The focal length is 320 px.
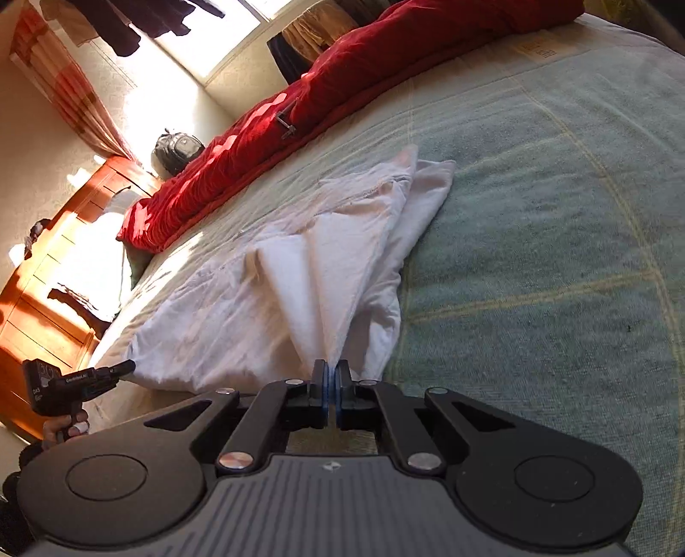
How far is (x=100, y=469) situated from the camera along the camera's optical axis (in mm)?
45

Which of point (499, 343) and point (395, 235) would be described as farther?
point (395, 235)

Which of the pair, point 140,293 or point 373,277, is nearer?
point 373,277

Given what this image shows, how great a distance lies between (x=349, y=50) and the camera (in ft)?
1.66

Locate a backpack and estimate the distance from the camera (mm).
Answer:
(176, 150), 1687 mm

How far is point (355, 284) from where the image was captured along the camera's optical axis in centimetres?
16.9

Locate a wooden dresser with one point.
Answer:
[56,257]

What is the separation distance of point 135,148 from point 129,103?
43.3 cm

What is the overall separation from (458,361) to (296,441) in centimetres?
9.8

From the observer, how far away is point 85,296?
1068 millimetres

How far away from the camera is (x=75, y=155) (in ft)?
4.07

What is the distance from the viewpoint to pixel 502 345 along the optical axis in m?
0.14

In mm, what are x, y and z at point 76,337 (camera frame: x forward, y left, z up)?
(1077, 1129, -190)

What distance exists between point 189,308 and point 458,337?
38.0 cm

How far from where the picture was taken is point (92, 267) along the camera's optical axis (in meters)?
1.11

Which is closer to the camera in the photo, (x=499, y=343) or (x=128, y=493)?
(x=128, y=493)

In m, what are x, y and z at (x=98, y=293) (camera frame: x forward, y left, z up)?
(1.110, 0.999, 0.007)

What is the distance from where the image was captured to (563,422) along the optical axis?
10.2 cm

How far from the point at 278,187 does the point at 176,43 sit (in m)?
2.59
